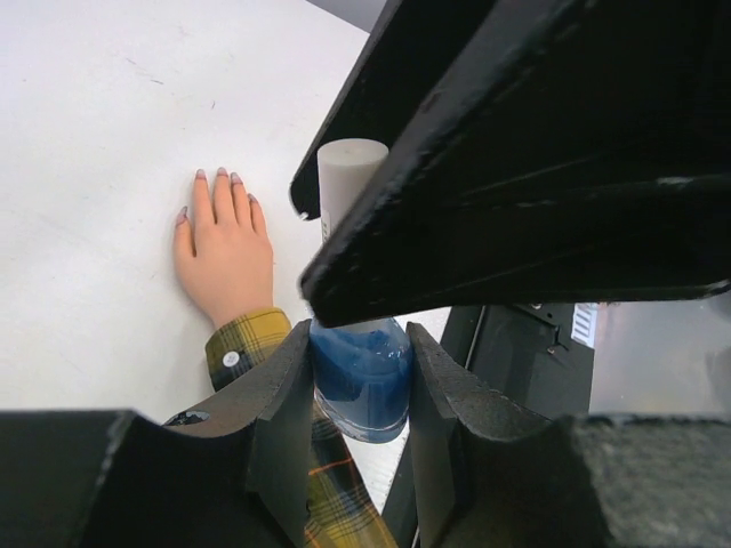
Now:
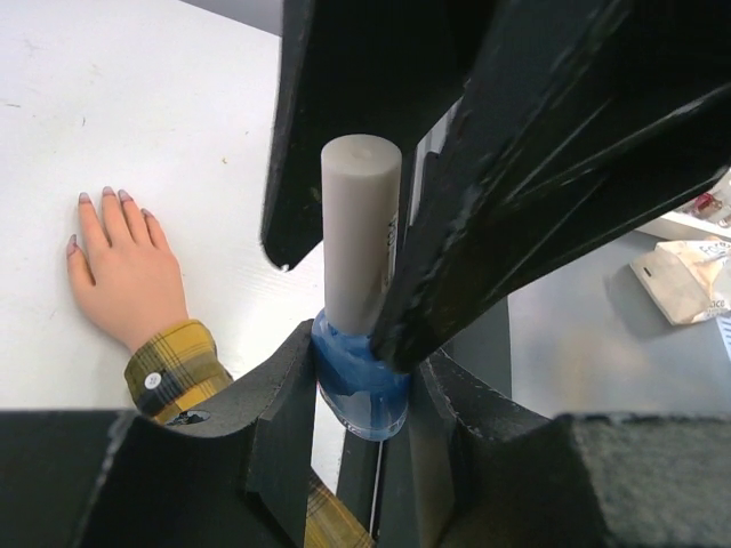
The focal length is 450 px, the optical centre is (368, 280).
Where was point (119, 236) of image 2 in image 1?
[224, 215]
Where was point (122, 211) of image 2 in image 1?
[231, 193]
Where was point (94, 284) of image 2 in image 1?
[194, 256]
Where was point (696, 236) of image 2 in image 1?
out of view
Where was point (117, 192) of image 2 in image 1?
[229, 174]
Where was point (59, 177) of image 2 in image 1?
[183, 152]
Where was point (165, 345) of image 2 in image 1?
[248, 327]
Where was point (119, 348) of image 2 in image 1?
[205, 321]
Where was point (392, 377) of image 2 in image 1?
on the gripper
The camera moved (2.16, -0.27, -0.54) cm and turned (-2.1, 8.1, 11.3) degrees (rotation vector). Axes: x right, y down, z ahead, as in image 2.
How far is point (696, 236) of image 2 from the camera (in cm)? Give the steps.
Match in image 1: out of view, so can't triangulate
Depth ≈ 67.4 cm
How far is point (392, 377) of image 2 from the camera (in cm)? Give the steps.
Match in image 1: it moves with the camera, so can't triangulate
Depth ≈ 9.7 cm
